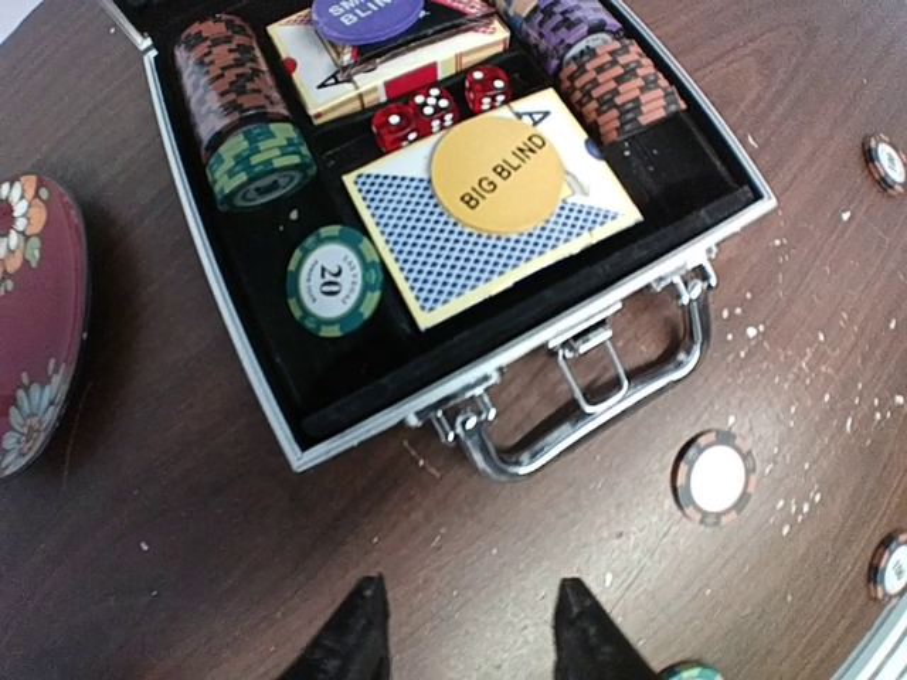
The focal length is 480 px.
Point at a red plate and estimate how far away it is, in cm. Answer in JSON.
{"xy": [54, 350], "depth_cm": 16.4}
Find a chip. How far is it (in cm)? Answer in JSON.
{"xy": [716, 466], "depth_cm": 17.3}
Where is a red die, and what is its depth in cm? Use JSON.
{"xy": [486, 81], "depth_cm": 17.3}
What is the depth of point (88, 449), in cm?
16.7
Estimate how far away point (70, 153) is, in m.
0.186
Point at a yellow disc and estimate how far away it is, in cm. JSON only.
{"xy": [496, 166], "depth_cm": 15.6}
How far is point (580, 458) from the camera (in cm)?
17.5
